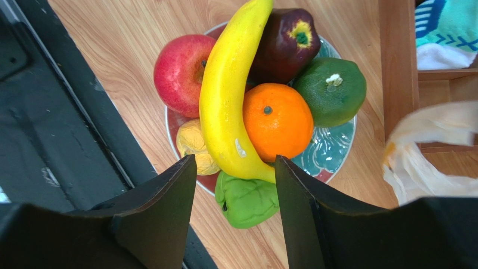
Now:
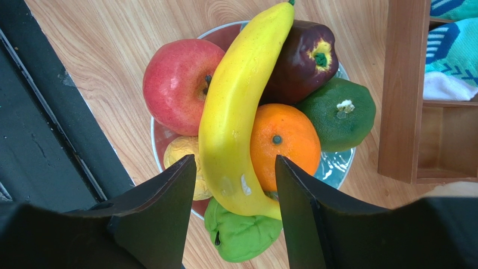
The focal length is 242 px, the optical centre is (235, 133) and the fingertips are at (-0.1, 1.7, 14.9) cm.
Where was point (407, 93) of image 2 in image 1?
[403, 67]
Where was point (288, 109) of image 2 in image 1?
[278, 85]
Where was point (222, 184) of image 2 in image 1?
[221, 149]
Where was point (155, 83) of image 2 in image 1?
[161, 71]
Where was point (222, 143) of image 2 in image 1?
[215, 112]
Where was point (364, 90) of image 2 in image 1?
[351, 64]
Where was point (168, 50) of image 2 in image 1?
[171, 44]
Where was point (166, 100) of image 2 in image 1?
[171, 84]
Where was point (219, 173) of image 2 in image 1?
[216, 138]
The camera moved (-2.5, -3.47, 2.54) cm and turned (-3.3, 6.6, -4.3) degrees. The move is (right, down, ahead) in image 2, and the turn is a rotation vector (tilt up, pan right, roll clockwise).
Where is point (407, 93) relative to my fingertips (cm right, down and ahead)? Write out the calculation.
Match in image 1: (403, 67)
Lens distortion: small
Corrected for the turn = (403, 67) rotated by (3.3, -6.6, 4.3) degrees = (371, 68)
Parallax in x = 371 − 407 = -36 px
Pixels from centre = 371 − 235 = 136 px
Depth = (focal length × move right − pixels from centre × move ahead) ÷ parallax = (242 × (-2.5) − 136 × 2.54) ÷ (-36) = (-605 − 345.44) ÷ (-36) = -950.44 ÷ (-36) = 26.4 cm
Right of the camera ≈ 19.1 cm
Down from the camera ≈ -4.4 cm
From the fingertips = (right, down, depth) − fingertips = (19.1, -4.4, 26.4) − (-0.1, 1.7, 14.9) = (19.2, -6.1, 11.5) cm
Between the fingers? no
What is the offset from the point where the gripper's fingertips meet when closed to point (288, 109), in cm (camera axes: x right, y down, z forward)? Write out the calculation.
Match in image 1: (278, 85)
Lens distortion: small
Corrected for the turn = (278, 85) rotated by (3.3, -6.6, 4.3) degrees = (254, 73)
Parallax in y = 73 − 109 = -36 px
Pixels from centre = 73 − 133 = -60 px
Depth = (focal length × move down − pixels from centre × move ahead) ÷ parallax = (242 × (-3.47) − (-60) × 2.54) ÷ (-36) = (-839.74 − (-152.4)) ÷ (-36) = -687.34 ÷ (-36) = 19.1 cm
Right of the camera = (x − centre x) × depth ÷ focal length = (288 − 235) × 19.1 ÷ 242 = 4.2 cm
Down from the camera = (y − centre y) × depth ÷ focal length = (109 − 133) × 19.1 ÷ 242 = -1.9 cm
From the fingertips = (right, down, depth) − fingertips = (4.2, -1.9, 19.1) − (-0.1, 1.7, 14.9) = (4.3, -3.6, 4.2) cm
Between the fingers? no
